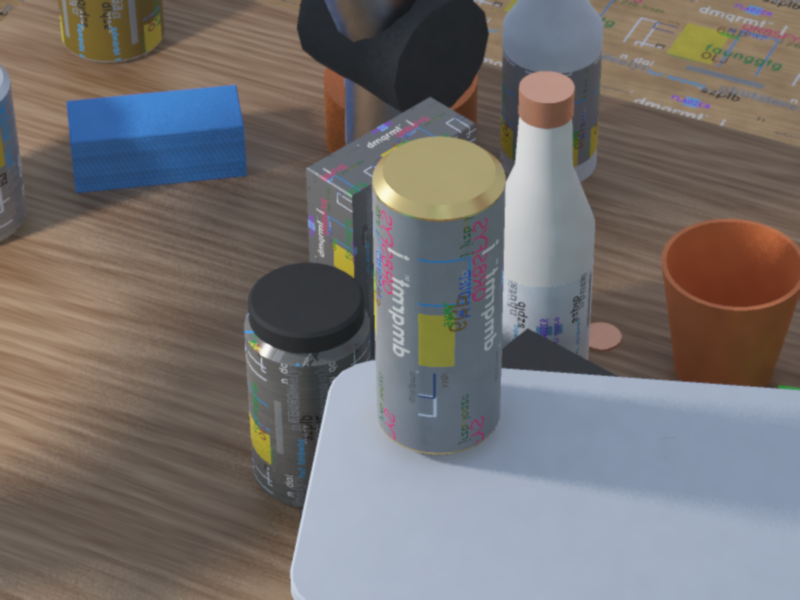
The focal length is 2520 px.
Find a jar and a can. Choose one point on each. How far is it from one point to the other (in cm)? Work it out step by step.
Jar: pixel (298, 366), depth ~ 136.7 cm
Can: pixel (438, 293), depth ~ 100.3 cm
Offset in the image plane ~ 8.0 cm
Depth offset = 136.7 - 100.3 = 36.4 cm
Distance = sqrt(offset in the image plane**2 + depth offset**2) = sqrt(8.0**2 + 36.4**2) = 37.3 cm
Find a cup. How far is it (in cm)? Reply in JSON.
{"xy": [732, 280], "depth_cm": 153.3}
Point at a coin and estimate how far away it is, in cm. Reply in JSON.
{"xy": [603, 337], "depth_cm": 155.4}
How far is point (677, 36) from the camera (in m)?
3.473
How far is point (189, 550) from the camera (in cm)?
141.9
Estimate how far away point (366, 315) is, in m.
1.397
